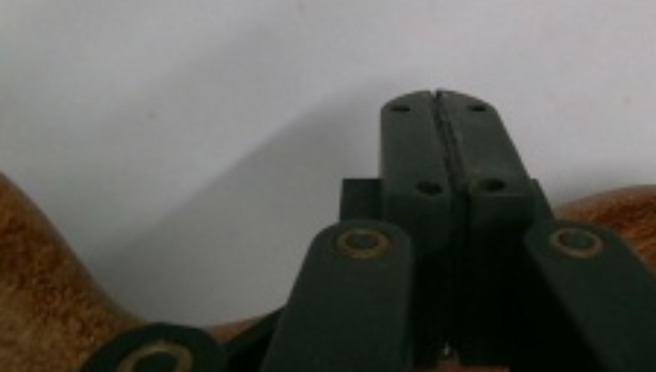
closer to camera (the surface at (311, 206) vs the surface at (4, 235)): The surface at (4, 235).
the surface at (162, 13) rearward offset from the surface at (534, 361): 47 millimetres.
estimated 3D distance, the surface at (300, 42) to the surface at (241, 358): 69 millimetres.
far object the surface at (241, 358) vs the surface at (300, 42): The surface at (300, 42).
